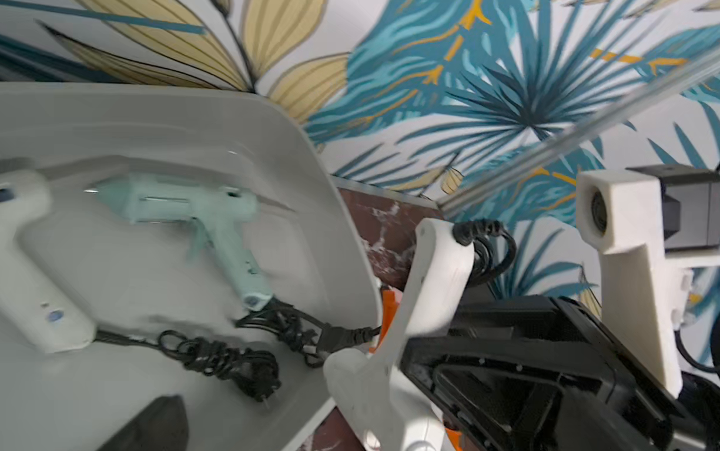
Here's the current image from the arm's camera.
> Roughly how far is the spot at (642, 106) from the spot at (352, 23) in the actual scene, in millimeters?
600 millimeters
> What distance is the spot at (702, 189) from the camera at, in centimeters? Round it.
15 centimeters
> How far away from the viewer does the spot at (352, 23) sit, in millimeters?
413 millimeters
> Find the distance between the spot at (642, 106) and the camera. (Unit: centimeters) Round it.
70 centimeters
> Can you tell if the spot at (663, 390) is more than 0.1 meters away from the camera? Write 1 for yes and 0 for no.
1
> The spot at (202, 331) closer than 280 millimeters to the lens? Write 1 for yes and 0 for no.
0
